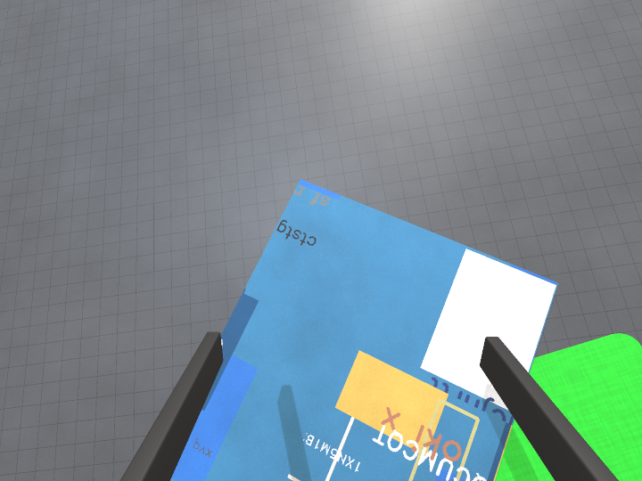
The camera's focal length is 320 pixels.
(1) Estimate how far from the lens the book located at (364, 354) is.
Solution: Roughly 16.3 cm.
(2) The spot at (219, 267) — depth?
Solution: 20.0 cm, roughly.
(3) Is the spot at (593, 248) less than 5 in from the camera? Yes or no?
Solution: No.
